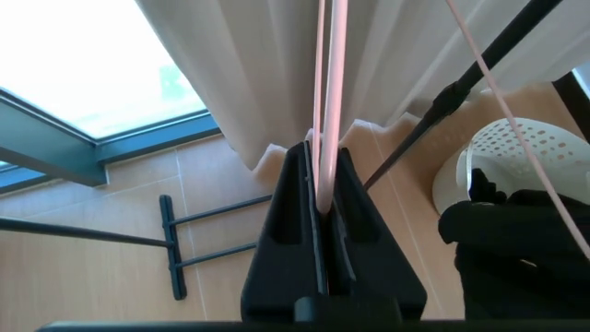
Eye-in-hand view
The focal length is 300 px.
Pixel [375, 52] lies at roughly 0.8 m from the camera.
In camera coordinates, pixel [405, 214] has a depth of 1.2 m.
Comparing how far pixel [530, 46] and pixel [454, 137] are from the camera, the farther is pixel [454, 137].
